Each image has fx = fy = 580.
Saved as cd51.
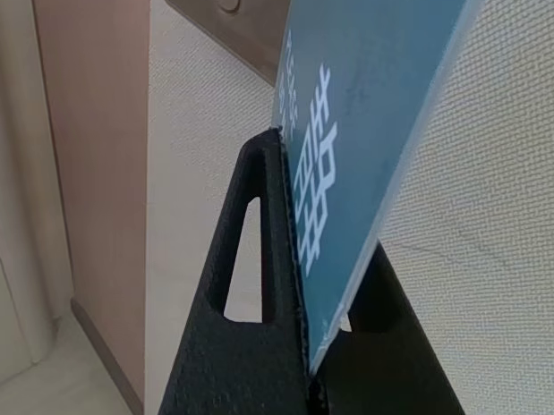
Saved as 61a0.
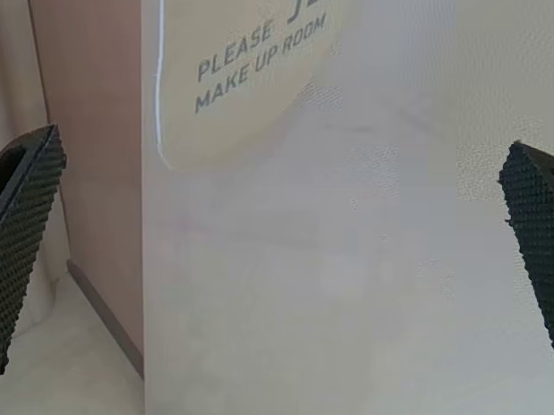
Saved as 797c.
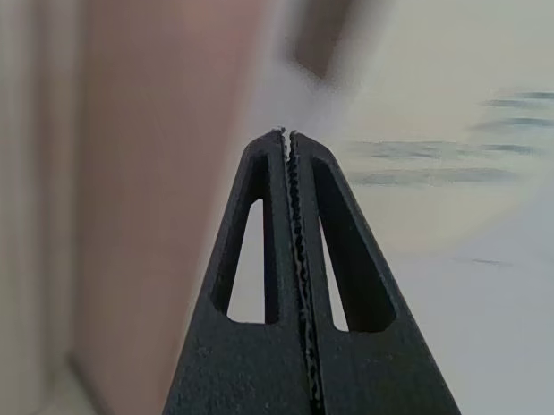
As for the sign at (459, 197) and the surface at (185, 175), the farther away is the surface at (185, 175).
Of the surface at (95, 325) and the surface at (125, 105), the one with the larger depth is the surface at (95, 325).
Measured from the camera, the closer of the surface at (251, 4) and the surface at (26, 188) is the surface at (251, 4).
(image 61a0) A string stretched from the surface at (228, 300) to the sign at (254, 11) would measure 33 centimeters.
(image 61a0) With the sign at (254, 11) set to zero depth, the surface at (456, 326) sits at 12 centimeters.
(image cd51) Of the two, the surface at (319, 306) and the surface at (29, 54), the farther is the surface at (29, 54).
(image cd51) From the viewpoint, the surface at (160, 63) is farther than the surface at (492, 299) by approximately 10 centimeters.
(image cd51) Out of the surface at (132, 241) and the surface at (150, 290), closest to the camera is the surface at (150, 290).
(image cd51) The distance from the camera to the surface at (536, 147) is 16 centimeters.
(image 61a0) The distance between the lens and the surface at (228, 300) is 46 centimeters.
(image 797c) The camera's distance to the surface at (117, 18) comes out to 57 centimeters.
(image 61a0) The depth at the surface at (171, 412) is 80 centimeters.
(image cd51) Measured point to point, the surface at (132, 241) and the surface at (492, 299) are 53 centimeters apart.
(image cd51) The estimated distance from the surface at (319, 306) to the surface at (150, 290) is 39 centimeters.
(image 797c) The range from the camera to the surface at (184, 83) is 52 centimeters.
